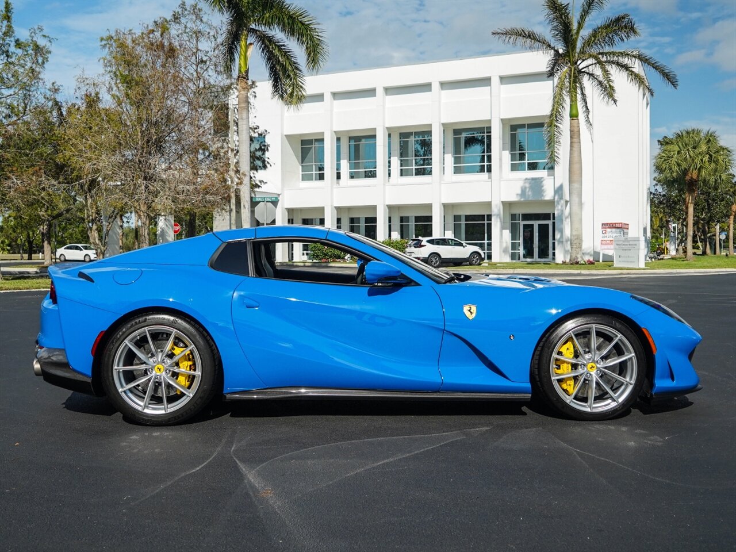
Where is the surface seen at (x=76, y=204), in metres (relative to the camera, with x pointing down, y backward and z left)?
(-3.85, -36.31, 15.67)

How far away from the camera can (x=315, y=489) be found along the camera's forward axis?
3488 millimetres

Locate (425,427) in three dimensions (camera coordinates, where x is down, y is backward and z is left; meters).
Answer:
(1.05, -4.66, -0.40)

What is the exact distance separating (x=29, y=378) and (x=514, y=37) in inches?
1104

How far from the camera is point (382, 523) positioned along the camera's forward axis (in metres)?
3.04

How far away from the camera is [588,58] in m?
30.1

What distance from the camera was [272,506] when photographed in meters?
3.26

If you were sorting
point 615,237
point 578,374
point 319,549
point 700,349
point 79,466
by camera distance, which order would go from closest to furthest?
point 319,549, point 79,466, point 578,374, point 700,349, point 615,237

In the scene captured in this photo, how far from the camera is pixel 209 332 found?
4672 mm

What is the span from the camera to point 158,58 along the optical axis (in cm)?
2480

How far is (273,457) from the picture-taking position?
4039mm

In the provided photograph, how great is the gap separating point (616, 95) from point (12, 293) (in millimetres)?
31984

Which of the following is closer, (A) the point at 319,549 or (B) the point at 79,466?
(A) the point at 319,549

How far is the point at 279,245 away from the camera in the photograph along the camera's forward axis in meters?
5.14

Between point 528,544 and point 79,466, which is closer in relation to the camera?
point 528,544

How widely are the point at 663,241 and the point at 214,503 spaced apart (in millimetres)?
63307

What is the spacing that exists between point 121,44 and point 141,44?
0.72 metres

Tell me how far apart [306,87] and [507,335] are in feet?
134

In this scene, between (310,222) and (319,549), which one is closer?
(319,549)

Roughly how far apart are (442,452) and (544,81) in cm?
3731

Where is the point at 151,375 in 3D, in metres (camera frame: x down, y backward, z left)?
(0.69, -4.70, 1.51)

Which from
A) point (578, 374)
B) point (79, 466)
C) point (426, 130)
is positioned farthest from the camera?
point (426, 130)

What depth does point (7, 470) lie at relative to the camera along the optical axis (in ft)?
12.7
